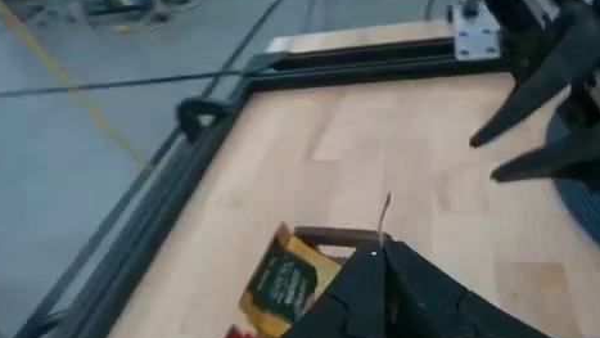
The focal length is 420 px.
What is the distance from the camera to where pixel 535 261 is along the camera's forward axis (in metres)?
0.289

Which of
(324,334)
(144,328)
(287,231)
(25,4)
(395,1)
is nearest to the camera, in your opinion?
(324,334)

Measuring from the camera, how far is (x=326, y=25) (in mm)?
2849

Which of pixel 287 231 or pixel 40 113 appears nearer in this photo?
pixel 287 231

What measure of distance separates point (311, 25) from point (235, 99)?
99.64 inches

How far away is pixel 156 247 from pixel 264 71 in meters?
0.301

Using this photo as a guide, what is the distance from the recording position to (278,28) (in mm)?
3011

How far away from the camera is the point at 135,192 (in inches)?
76.54

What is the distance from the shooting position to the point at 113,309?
35.3 centimetres

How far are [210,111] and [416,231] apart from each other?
314 millimetres

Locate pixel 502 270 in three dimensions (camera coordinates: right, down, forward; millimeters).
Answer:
(149, 75, 291)

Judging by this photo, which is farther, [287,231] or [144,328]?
[144,328]

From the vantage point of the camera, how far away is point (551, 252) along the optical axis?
11.43 inches

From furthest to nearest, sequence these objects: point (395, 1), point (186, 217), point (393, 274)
point (395, 1) → point (186, 217) → point (393, 274)

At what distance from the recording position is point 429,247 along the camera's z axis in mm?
323

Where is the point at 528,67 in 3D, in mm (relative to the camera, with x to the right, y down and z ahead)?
(110, -49, 191)

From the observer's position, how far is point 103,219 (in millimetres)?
1854

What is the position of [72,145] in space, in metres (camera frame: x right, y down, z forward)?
(-1.261, -0.127, 2.438)

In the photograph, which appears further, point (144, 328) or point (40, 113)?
point (40, 113)

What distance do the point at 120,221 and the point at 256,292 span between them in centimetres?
172.9

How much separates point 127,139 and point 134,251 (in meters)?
2.120

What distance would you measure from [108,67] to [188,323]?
333.2cm

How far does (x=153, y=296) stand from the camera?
36.2cm
